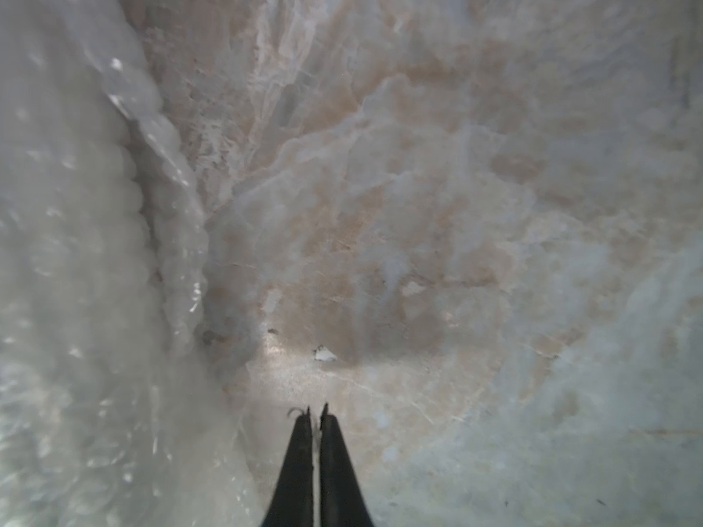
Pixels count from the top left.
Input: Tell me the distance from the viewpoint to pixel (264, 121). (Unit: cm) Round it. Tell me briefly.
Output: Maybe 10cm.
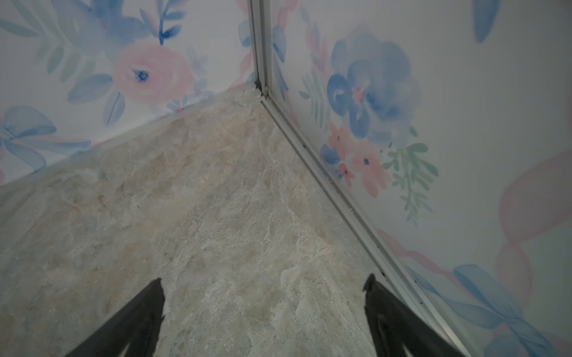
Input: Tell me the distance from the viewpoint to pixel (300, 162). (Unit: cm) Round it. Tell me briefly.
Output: Maybe 40cm.
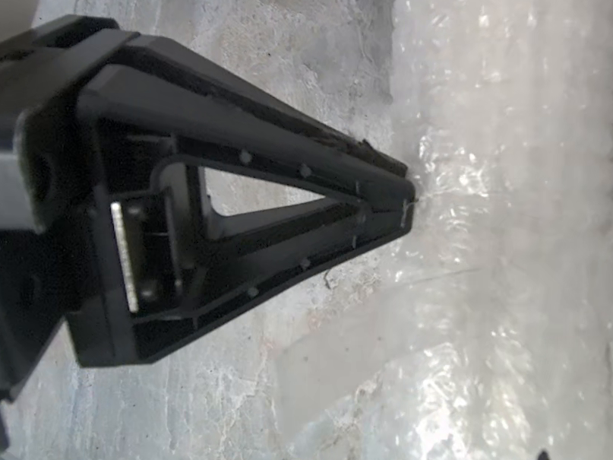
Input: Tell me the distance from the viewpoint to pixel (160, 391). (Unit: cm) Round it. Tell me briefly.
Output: Maybe 41cm.
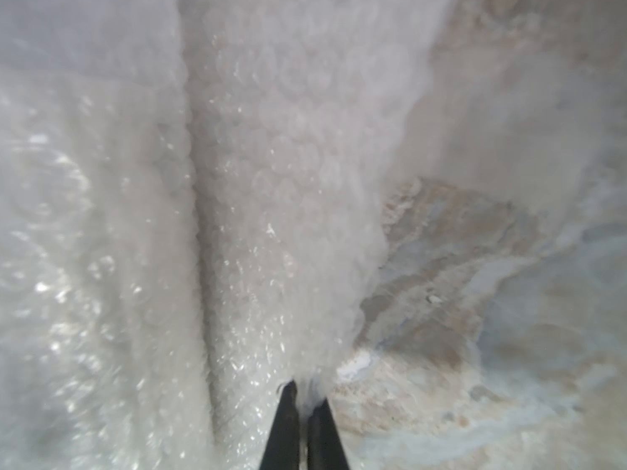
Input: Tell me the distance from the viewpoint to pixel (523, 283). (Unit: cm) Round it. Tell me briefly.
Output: Maybe 8cm.
